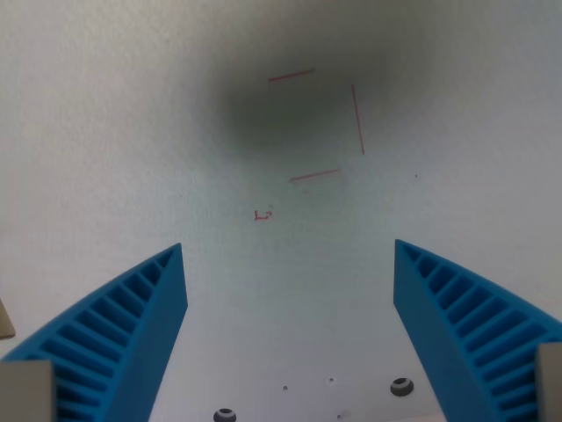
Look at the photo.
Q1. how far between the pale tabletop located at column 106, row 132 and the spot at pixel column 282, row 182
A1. ~12.0 centimeters

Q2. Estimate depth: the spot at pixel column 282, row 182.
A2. ~36.4 centimeters

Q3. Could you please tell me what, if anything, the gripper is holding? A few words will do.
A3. Nothing; it's empty.

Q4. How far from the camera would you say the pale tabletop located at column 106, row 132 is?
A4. ~35.0 centimeters

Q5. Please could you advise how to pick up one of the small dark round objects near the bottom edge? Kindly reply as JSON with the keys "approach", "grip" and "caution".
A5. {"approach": "from directly above, with the fingers open on either side", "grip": "close gently around its sides", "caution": "check first that it is loose, as it may be fixed to the surface"}

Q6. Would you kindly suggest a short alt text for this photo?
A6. Blue ribbed gripper fingers above a marked pale surface

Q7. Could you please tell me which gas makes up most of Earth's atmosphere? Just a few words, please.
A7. Nitrogen

